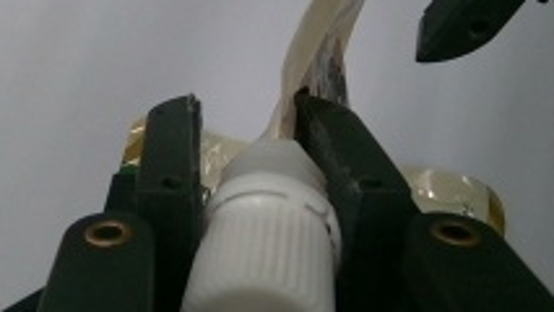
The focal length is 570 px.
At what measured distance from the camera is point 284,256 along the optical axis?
0.075 m

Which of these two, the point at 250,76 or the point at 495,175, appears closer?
the point at 495,175

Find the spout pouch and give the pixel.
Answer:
[326, 22]

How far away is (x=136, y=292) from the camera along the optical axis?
0.204ft

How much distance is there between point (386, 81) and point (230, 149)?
0.285 feet

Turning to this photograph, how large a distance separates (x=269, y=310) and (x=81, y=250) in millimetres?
25

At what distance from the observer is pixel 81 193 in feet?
0.932

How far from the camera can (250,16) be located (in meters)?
0.313

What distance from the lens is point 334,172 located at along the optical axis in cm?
9.1

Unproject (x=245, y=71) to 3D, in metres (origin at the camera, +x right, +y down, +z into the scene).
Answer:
(-0.018, -0.046, 0.303)

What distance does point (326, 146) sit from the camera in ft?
0.315

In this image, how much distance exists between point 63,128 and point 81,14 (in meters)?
0.074

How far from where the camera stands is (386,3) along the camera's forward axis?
312mm

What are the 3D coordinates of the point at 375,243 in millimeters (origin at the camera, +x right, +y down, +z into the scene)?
(13, 12, 83)

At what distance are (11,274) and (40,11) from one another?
15.6 centimetres

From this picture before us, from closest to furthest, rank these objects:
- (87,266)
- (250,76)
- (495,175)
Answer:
(87,266)
(495,175)
(250,76)

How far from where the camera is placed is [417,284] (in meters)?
0.074

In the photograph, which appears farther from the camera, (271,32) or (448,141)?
(271,32)
